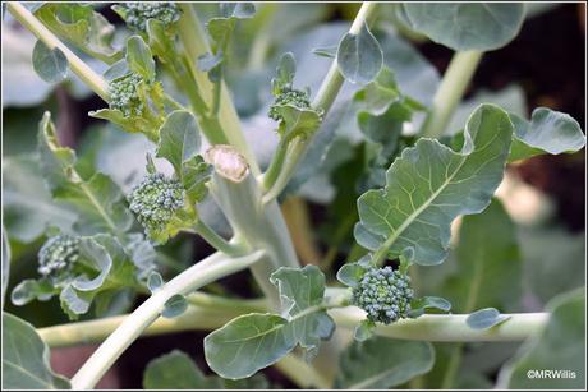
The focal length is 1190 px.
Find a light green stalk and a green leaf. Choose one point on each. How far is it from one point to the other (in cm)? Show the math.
Light green stalk: pixel (450, 92), depth ≈ 93.0 cm
Green leaf: pixel (435, 190), depth ≈ 69.1 cm
Gap across the image ≈ 8.8 cm
Depth gap = 93.0 - 69.1 = 23.9 cm
Total distance = √(gap across the image² + depth gap²) = √(8.8² + 23.9²) = 25.5 cm
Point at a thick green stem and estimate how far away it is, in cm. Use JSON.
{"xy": [446, 327], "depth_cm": 68.5}
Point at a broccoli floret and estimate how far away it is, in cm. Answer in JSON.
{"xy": [156, 202], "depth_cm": 67.1}
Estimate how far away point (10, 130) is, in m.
1.09
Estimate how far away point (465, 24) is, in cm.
82.7
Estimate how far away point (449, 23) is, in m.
0.83
